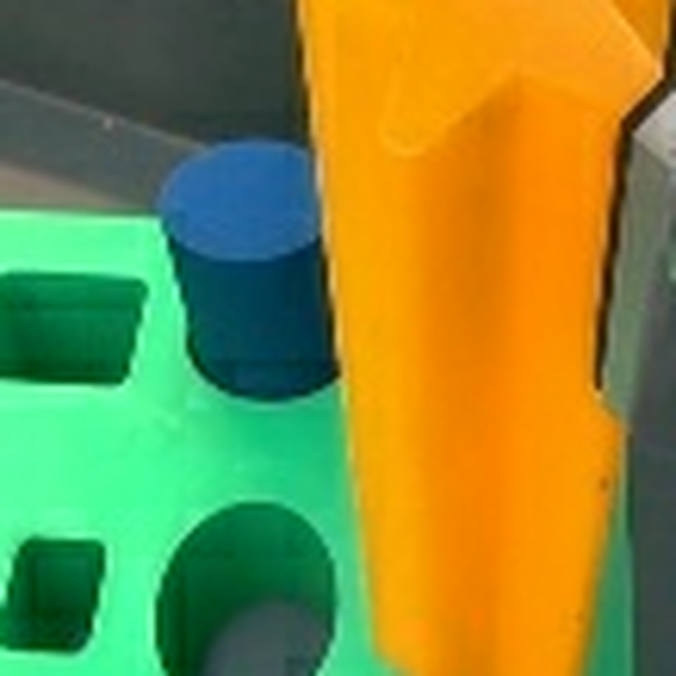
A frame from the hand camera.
Prompt: farther from camera: pixel column 548, row 437 or pixel column 623, row 629?
Response: pixel column 623, row 629

Prompt: does pixel column 133, row 195 sit further than 70 cm away from the lens
(Y/N)
Response: N.

Prompt: Farther one, pixel column 176, row 486 or pixel column 108, row 46?
Response: pixel column 108, row 46

Prompt: Can you measure pixel column 34, row 34 to pixel column 548, row 437, in centimeters? A rough figure will do.
Response: 36

Prompt: Pixel column 34, row 34 or pixel column 127, row 406: which one is farther away from the camera?
Response: pixel column 34, row 34

Prompt: How much distance lies between pixel column 108, row 46 and pixel column 176, row 486, point to point, in centimeters? A rough figure will do.
Response: 20

Prompt: Work out how far pixel column 127, row 406 is from pixel column 623, row 629. In centimeters, please. A rough figure will do.
Response: 16

